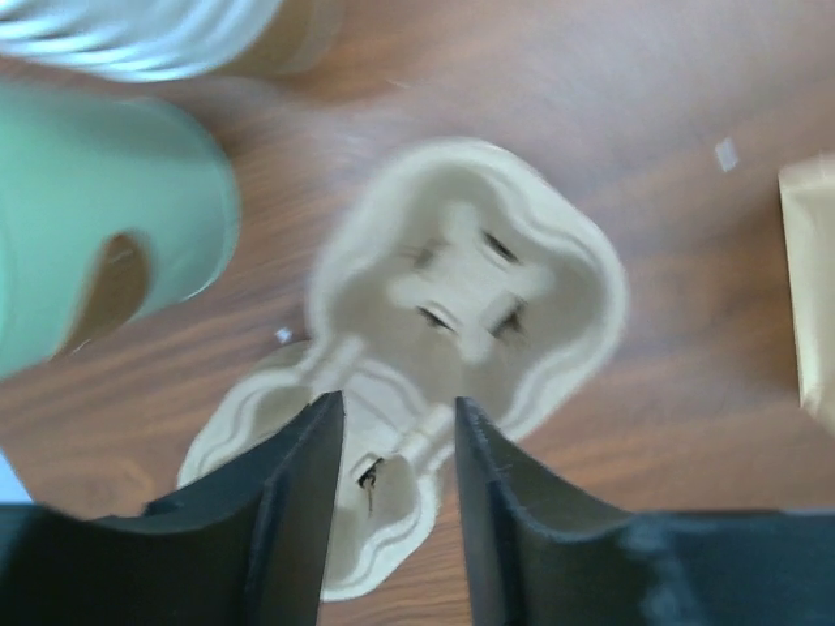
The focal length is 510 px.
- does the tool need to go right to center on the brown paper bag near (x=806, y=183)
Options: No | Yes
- Yes
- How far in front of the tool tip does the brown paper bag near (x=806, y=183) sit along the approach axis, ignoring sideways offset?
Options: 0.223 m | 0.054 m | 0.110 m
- 0.110 m
